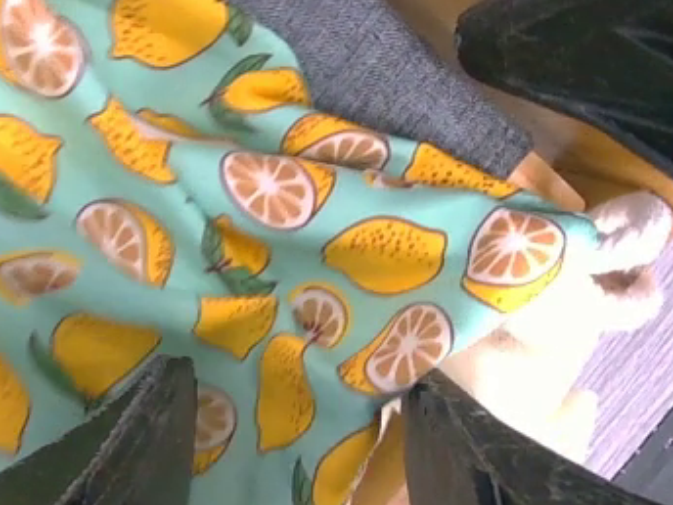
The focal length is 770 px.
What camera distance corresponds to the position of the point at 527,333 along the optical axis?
147 millimetres

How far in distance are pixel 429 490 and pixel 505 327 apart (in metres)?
0.043

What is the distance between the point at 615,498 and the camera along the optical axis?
0.078 m

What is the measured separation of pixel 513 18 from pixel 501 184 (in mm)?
30

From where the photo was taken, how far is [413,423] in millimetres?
128

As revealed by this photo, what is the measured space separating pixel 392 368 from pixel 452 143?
0.060 metres

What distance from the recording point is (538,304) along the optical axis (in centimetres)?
14.1

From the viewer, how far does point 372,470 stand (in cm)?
18.0

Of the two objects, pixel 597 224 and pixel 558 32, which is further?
pixel 597 224

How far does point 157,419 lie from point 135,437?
0.036 feet

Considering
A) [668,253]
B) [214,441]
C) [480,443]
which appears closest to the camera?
[480,443]

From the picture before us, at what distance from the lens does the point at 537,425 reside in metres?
0.155

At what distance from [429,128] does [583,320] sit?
52mm

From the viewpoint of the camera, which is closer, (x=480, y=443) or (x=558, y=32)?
(x=480, y=443)

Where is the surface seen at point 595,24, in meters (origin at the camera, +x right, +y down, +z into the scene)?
(0.038, -0.033, 0.114)

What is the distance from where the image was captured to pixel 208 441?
0.138 m

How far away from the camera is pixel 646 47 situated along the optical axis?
112mm

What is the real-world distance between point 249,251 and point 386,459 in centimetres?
7.0

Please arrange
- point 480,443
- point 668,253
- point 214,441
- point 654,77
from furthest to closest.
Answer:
point 668,253 → point 214,441 → point 654,77 → point 480,443

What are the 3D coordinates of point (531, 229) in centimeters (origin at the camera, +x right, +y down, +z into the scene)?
(3.3, -0.4, 13.3)

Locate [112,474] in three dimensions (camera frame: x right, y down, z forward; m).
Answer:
(-0.025, 0.025, 0.086)

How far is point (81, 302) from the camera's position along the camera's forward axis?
13.0 cm
